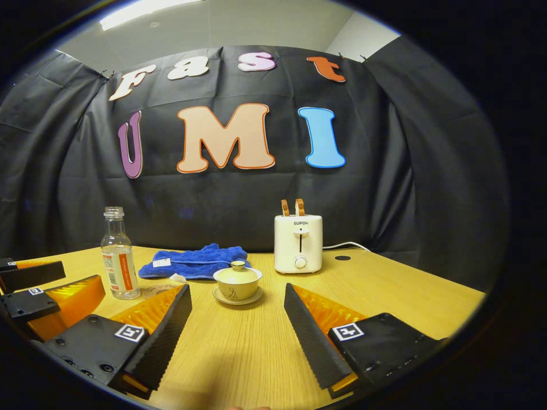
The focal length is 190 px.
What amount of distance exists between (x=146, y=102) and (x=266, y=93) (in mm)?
589

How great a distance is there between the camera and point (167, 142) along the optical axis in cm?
60.8

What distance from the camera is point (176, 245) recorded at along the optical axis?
666 millimetres

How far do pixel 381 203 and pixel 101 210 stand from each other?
1.287 metres

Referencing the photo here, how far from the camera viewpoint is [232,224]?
67.2cm

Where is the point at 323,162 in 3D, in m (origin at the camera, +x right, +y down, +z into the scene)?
(0.200, -0.184, 0.672)

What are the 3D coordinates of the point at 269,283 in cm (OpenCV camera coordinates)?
(-0.3, 21.1, 39.4)

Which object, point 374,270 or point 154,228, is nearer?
point 374,270

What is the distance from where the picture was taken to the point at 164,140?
60.6 centimetres

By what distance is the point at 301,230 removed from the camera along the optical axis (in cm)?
44.6

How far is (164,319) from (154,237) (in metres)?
0.731

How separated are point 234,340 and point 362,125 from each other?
2.989ft

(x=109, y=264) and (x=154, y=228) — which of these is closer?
(x=109, y=264)

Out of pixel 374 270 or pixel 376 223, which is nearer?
pixel 374 270

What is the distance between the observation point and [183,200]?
63.8cm

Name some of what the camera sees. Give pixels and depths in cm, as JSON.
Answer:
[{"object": "teacup", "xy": [237, 282], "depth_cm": 27.1}, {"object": "bottle", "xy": [119, 256], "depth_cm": 21.8}]

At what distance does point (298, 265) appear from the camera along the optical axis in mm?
432

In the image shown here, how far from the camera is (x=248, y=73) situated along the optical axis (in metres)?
0.650
